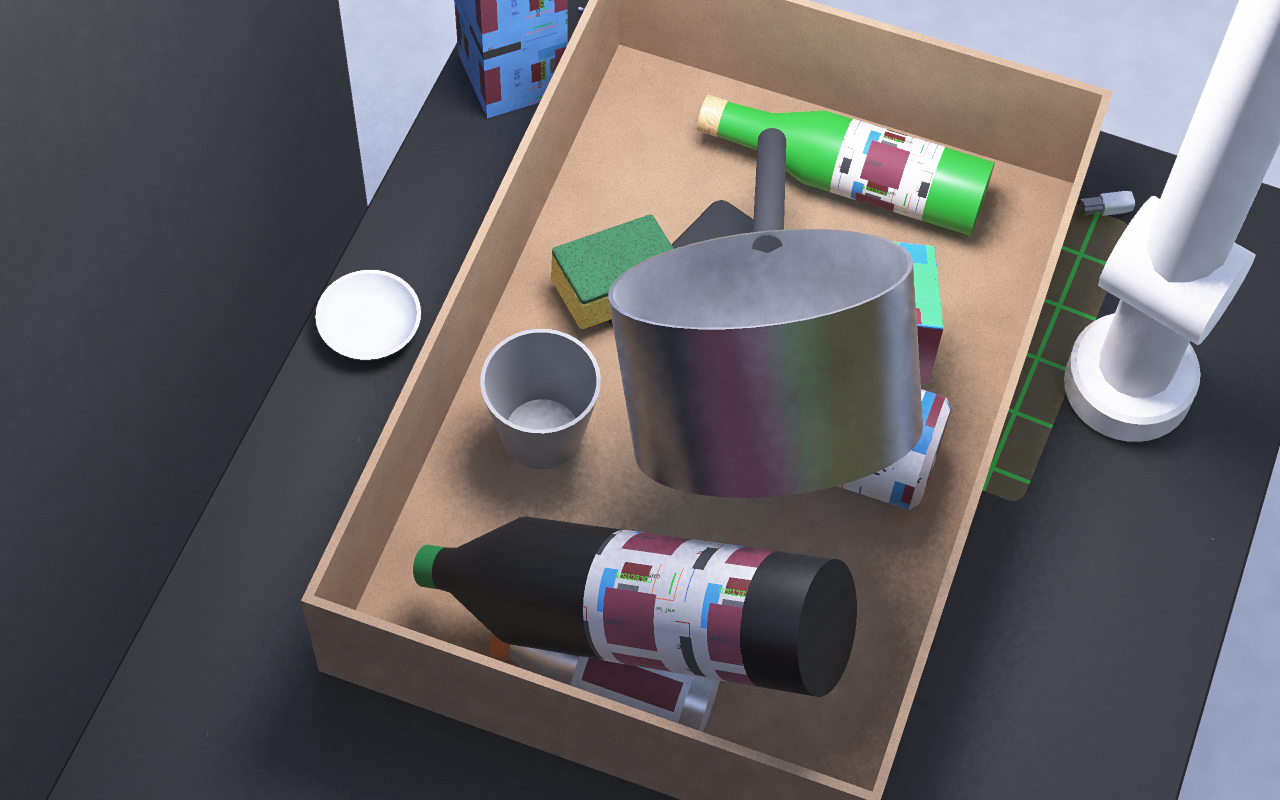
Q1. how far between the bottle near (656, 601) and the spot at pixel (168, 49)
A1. They're about 0.65 m apart.

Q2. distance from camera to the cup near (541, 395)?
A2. 1.73 m from the camera.

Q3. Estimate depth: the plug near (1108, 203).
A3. It's roughly 1.82 m from the lens.

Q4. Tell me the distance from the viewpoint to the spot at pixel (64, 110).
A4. Close to 1.68 m.

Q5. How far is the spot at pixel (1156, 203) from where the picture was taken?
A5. Around 1.60 m.

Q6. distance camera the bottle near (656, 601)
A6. It's roughly 1.48 m from the lens.

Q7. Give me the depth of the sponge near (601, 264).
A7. The depth is 1.74 m.

